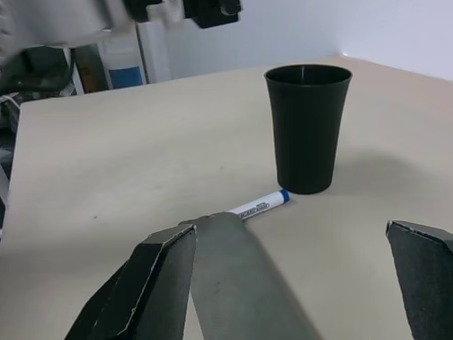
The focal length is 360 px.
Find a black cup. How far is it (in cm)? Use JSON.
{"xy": [307, 127], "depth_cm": 30.7}
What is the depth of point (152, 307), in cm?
6.7
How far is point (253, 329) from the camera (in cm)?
19.8
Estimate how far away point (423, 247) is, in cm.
8.3
